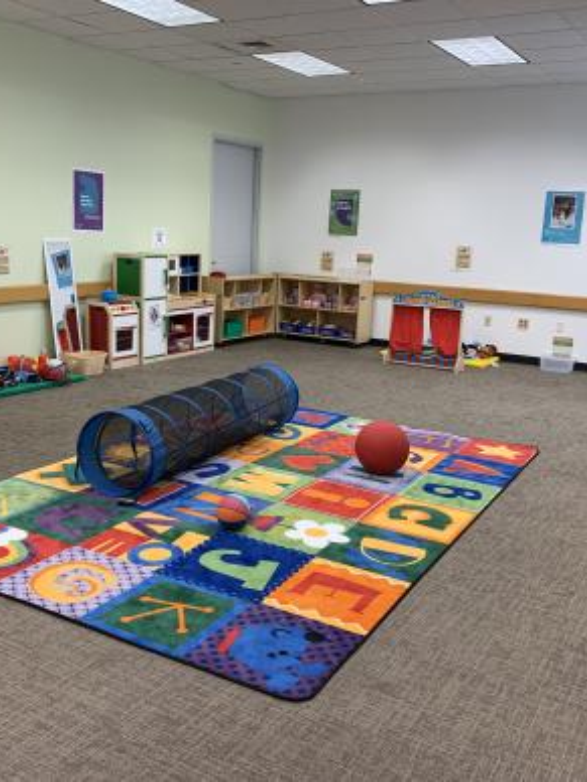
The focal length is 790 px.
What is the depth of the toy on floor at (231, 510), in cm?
400.8
